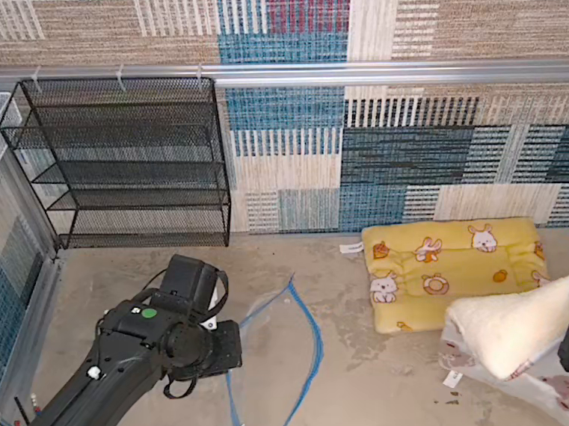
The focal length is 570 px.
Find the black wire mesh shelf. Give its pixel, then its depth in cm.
(115, 163), 110.8 cm
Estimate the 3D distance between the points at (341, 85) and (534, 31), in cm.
32.5
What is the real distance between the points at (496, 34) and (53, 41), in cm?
71.8
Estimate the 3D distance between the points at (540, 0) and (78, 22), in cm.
72.4
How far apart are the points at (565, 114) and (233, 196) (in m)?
0.654
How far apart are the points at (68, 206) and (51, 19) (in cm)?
39.2
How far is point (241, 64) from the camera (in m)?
0.958
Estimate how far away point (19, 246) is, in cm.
114.9
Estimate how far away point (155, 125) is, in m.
1.051
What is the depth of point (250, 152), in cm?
111.2
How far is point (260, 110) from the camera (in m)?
1.034
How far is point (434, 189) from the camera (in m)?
1.187
